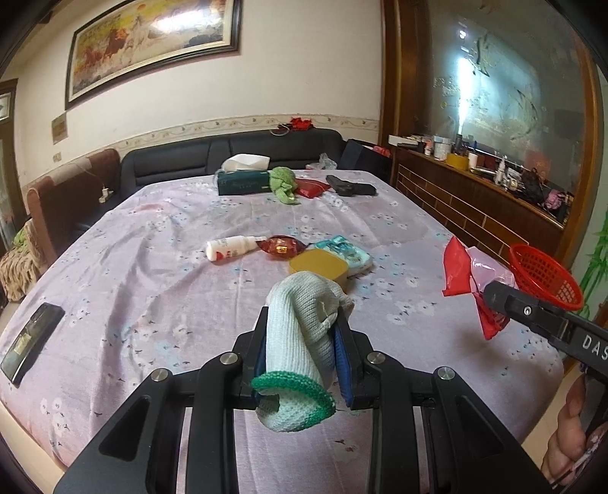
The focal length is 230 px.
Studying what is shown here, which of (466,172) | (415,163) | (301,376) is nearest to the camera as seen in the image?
(301,376)

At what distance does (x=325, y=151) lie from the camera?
1573 millimetres

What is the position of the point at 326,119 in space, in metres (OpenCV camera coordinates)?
(0.192, -1.080, 1.665)

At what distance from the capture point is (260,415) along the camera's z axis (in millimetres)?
66

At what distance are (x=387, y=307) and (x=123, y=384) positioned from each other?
308 millimetres

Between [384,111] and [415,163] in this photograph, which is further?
[384,111]

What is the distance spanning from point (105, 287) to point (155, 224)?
8.63 inches

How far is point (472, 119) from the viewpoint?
0.761m

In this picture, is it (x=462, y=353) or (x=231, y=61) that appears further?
(x=231, y=61)

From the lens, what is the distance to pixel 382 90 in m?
1.357

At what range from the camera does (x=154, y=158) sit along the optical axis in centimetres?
142.7

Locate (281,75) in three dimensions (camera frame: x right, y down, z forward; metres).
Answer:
(-0.170, -1.385, 1.431)

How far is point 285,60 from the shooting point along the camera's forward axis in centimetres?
136.4

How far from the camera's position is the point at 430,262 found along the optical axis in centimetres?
35.1

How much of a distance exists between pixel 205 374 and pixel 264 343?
25mm

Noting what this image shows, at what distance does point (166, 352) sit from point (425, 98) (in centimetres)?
166.5

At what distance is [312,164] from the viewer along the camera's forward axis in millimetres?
1512
